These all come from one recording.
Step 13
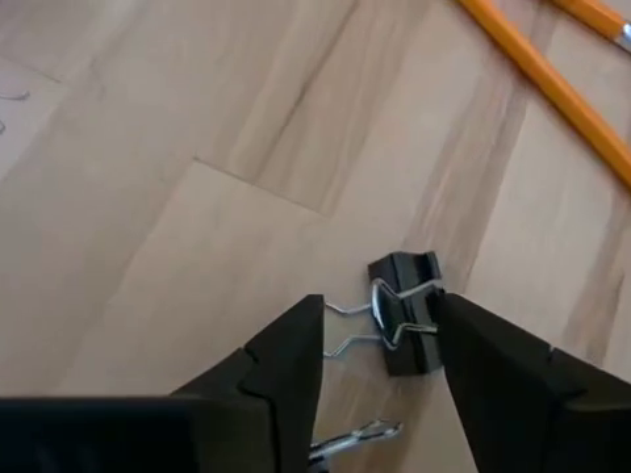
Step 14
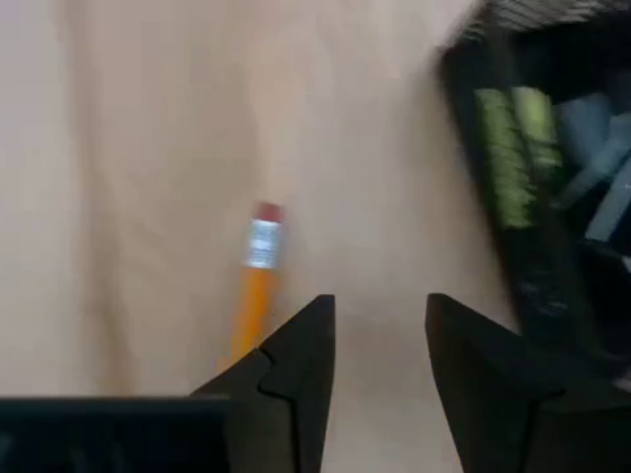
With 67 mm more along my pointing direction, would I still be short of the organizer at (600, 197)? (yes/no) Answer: No.
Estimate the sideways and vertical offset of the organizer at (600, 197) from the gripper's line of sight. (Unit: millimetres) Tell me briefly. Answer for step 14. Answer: 68 mm right and 23 mm up to line up with the organizer at (600, 197).
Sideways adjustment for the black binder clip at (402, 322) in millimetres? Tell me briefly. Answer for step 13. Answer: Estimate: 7 mm right.
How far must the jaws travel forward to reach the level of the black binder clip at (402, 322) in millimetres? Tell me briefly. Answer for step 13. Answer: Looks like 6 mm.
